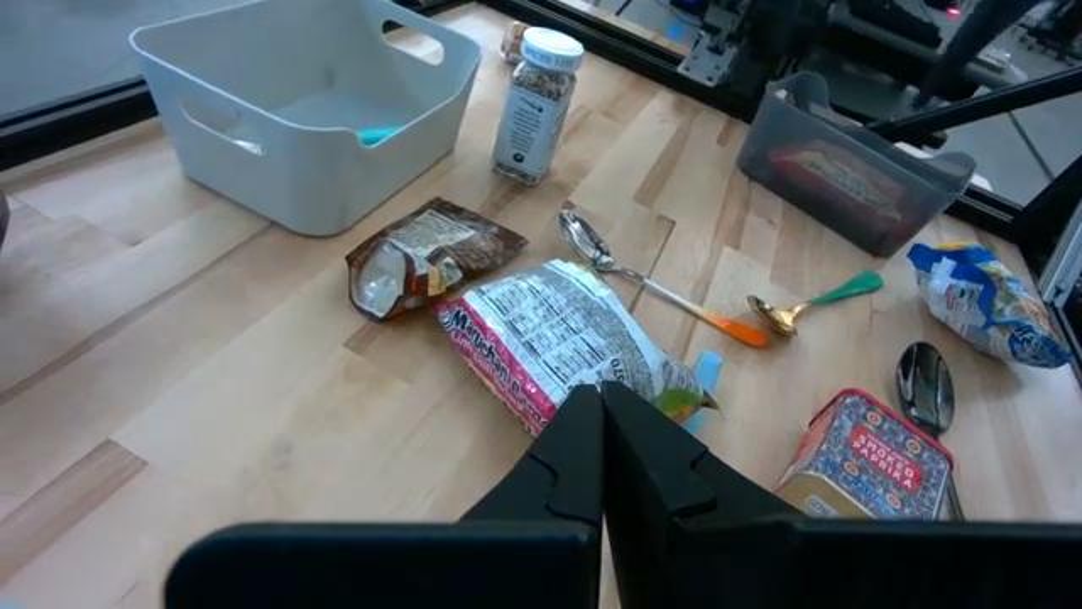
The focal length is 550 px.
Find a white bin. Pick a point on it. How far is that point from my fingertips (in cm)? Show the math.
Where the fingertips would meet: pixel (596, 405), depth: about 11.0 cm
White bin: pixel (276, 75), depth: about 43.0 cm
Forward = object depth - fingertip depth = 43.0 - 11.0 = 32.0 cm
Right of the fingertips: about -22.4 cm
Down from the fingertips: about -20.5 cm
Total distance = sqrt(forward^2 + right^2 + down^2) = sqrt(32.0^2 + (-22.4)^2 + (-20.5)^2) = 44.1 cm
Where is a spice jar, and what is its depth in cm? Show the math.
Position in the image: (543, 78)
Edge pixels: (507, 97), (565, 114)
Size in pixels = sqrt((565 - 507)^2 + (114 - 97)^2) = 60 px
Real size: about 4.5 cm
Distance = focal length * real size / size in pixels = 550 * 4.5 / 60 = 41.2 cm
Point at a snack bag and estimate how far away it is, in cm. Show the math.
Position in the image: (978, 298)
Edge pixels: (926, 245), (1042, 366)
Size in pixels = sqrt((1042 - 926)^2 + (366 - 245)^2) = 168 px
Real size: about 12.3 cm
Distance = focal length * real size / size in pixels = 550 * 12.3 / 168 = 40.3 cm
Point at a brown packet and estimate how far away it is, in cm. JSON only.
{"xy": [445, 244], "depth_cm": 35.2}
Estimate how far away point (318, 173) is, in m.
0.31
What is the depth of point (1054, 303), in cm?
54.8
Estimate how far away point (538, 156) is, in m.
0.43
